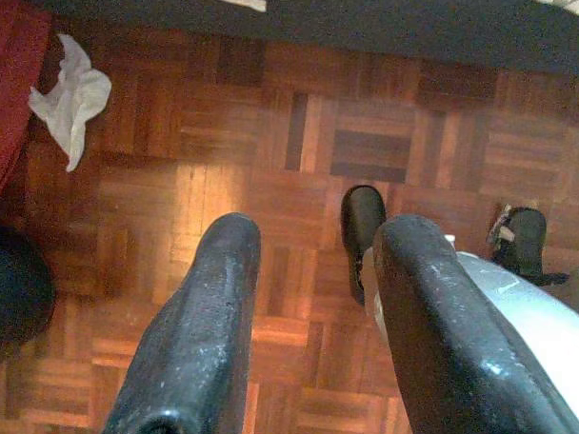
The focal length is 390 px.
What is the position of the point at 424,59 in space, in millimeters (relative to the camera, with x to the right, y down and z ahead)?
(223, -261, 631)

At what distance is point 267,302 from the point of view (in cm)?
67.7

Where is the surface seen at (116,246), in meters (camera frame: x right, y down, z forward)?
(-0.307, 0.052, 0.675)

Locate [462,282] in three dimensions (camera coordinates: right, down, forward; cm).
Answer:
(3.1, 1.2, 6.8)

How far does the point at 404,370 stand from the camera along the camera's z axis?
0.268ft

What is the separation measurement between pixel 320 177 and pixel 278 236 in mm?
125

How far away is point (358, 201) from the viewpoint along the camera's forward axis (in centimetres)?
63.9

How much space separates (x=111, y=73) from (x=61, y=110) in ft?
0.333

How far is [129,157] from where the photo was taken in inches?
25.88

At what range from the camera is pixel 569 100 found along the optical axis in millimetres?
644

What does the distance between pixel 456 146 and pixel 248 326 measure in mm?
665

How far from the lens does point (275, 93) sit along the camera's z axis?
2.108 feet

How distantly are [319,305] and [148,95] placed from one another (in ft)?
1.530

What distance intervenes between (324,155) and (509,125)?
12.64 inches

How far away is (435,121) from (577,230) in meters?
0.322

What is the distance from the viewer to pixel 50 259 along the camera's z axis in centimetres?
67.8

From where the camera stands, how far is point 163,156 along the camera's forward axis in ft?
2.155

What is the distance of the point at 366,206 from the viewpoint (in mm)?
636
